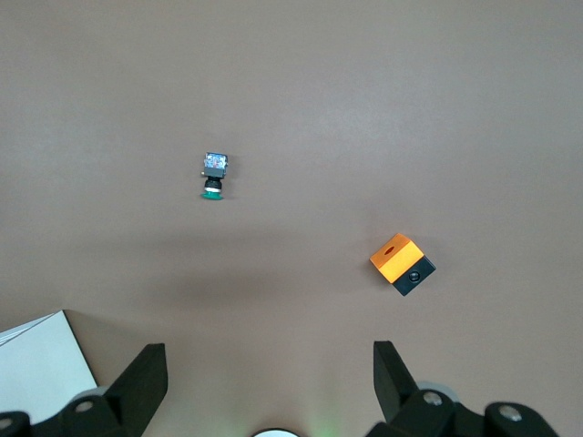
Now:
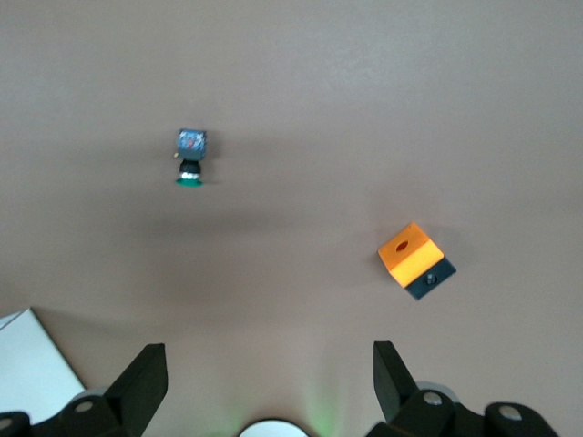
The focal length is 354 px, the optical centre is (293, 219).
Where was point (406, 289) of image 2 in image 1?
[393, 284]
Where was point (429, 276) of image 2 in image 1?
[413, 273]
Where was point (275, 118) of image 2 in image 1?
[283, 146]
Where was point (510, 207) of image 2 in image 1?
[480, 220]
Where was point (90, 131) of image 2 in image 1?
[135, 154]
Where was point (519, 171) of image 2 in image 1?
[484, 190]
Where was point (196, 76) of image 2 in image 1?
[222, 112]
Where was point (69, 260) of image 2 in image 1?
[103, 265]
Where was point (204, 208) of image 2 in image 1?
[222, 219]
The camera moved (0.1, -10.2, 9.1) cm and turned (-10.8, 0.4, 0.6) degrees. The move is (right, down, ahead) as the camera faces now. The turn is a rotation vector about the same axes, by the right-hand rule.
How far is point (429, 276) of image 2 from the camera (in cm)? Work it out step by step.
Match in image 1: (413, 273)
Lens distortion: small
Without the rotation = (413, 273) rotated by (10.8, -0.4, -0.6) degrees = (409, 205)
Parallax in y = 205 − 276 = -71 px
Pixels from centre = 205 − 219 = -14 px
Depth = (focal length × move down − pixels from centre × move ahead) / parallax = (354 × (-10.2) − (-14) × 9.1) / (-71) = (-3610.8 − (-127.4)) / (-71) = -3483.4 / (-71) = 49.1 cm
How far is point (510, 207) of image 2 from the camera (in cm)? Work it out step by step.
Match in image 1: (480, 220)
Lens distortion: small
Without the rotation = (480, 220) rotated by (10.8, -0.4, -0.6) degrees = (480, 151)
Parallax in y = 151 − 207 = -56 px
Pixels from centre = 151 − 219 = -68 px
Depth = (focal length × move down − pixels from centre × move ahead) / parallax = (354 × (-10.2) − (-68) × 9.1) / (-56) = (-3610.8 − (-618.8)) / (-56) = -2992 / (-56) = 53.4 cm
